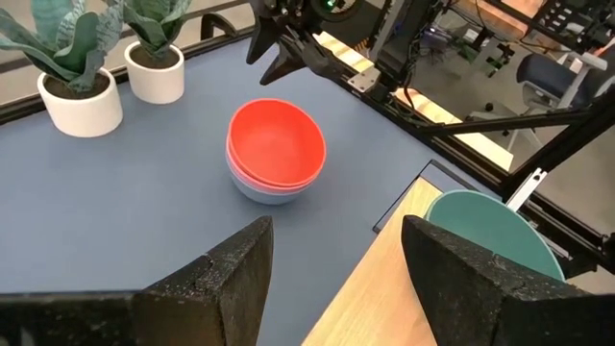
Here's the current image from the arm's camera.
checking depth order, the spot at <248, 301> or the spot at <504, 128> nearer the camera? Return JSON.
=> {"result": "spot at <248, 301>"}
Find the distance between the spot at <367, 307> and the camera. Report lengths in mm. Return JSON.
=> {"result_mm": 309}
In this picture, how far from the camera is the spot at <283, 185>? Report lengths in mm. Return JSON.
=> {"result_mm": 441}
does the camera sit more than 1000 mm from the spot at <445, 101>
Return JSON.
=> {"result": true}
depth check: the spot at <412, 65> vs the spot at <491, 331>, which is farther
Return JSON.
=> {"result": "spot at <412, 65>"}
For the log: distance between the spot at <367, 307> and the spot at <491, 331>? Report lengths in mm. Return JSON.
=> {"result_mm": 266}
